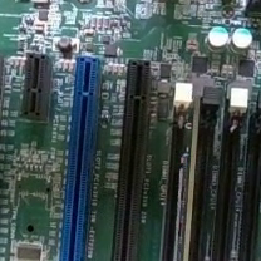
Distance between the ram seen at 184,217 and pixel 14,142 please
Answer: Best guess: 8 centimeters.
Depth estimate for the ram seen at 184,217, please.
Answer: Somewhere near 19 centimeters.
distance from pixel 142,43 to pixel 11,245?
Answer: Just about 10 centimeters.
